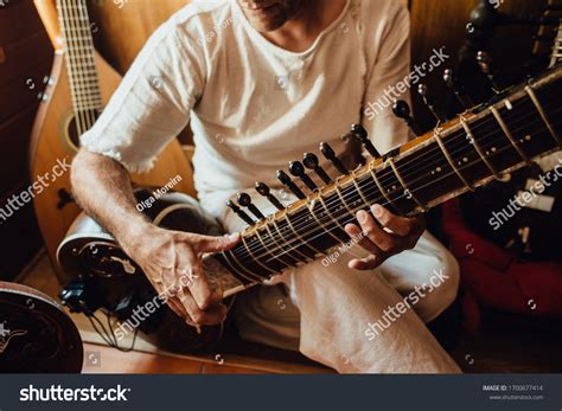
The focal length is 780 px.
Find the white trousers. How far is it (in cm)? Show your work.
Pixel: (357, 310)
Opposite edges: (238, 306), (440, 313)
Size in the image = √((440 - 238)² + (313 - 306)²) = 202 px
Actual size ≈ 43.1 cm
Distance from the camera = focal length · actual size / size in the image = 780 · 43.1 / 202 = 166.4 cm
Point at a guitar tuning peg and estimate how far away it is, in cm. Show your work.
Pixel: (458, 89)
Opposite edges: (445, 70), (470, 107)
Size in the image = √((470 - 445)² + (107 - 70)²) = 45 px
Actual size ≈ 7.3 cm
Distance from the camera = focal length · actual size / size in the image = 780 · 7.3 / 45 = 126.5 cm
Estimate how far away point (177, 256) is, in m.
1.575
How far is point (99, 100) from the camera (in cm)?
216.1
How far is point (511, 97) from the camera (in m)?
1.238
